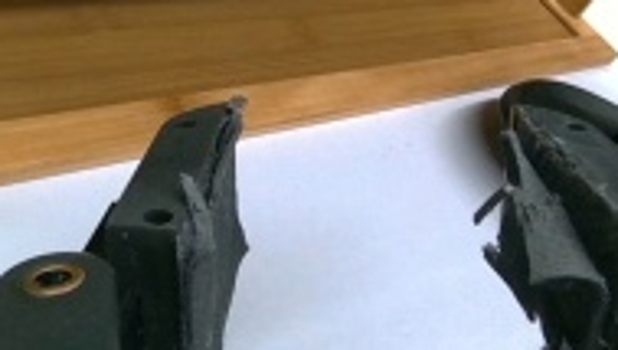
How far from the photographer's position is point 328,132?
0.317m

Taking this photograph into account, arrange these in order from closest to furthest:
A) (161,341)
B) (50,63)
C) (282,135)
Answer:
1. (161,341)
2. (50,63)
3. (282,135)

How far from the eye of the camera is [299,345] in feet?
0.806

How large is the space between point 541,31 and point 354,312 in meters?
0.265

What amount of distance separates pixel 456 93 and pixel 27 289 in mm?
317

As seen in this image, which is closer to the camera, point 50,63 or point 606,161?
point 606,161

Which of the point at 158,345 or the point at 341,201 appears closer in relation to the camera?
the point at 158,345

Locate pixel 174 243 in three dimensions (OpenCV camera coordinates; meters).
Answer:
(-0.014, 0.007, 0.077)

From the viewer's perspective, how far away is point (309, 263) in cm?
26.8

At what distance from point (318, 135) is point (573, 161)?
0.734 ft

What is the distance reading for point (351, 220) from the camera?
0.949 feet

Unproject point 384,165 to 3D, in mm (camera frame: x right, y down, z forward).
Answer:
(34, -5, 317)

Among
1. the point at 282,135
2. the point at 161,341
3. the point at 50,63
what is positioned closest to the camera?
the point at 161,341

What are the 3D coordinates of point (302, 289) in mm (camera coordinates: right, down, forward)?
(-2, 41, 261)

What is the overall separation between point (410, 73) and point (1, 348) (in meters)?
0.306

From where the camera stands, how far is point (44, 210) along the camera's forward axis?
240 millimetres

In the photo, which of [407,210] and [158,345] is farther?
[407,210]

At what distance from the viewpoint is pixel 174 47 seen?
30.7cm

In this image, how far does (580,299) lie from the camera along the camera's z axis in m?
0.081

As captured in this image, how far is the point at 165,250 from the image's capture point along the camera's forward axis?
0.255 ft

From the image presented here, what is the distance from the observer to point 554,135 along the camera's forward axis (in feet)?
0.334

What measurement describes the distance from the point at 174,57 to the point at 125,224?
23.6 cm

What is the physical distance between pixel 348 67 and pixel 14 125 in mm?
161
